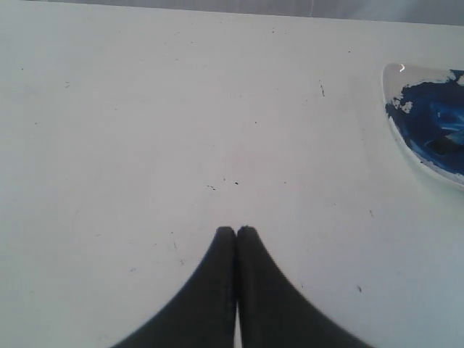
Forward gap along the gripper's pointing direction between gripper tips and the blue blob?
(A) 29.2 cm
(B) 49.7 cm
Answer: A
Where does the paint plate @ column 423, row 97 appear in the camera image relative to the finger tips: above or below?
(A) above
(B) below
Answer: A
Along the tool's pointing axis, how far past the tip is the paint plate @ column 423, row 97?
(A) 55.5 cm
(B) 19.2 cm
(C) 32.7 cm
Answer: C
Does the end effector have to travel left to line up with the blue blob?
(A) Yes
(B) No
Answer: B
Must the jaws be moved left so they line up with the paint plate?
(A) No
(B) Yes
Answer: A
